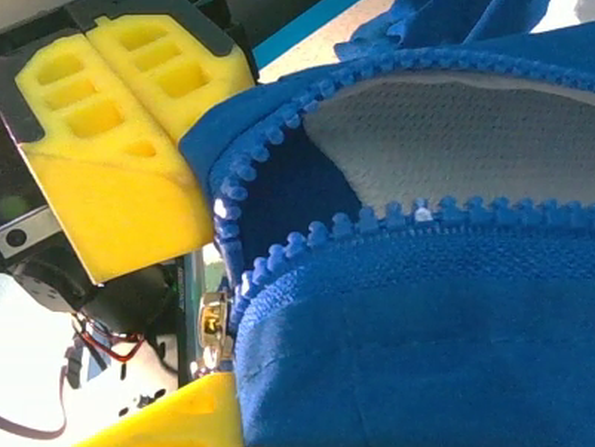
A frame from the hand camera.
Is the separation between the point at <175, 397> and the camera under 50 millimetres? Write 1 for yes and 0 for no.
0
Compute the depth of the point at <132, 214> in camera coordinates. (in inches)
4.1 inches.
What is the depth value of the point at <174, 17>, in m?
0.136 metres.
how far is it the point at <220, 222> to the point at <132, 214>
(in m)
0.021 metres.
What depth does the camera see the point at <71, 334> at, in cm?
52.7 centimetres.
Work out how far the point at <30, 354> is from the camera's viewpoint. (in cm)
55.3 centimetres.
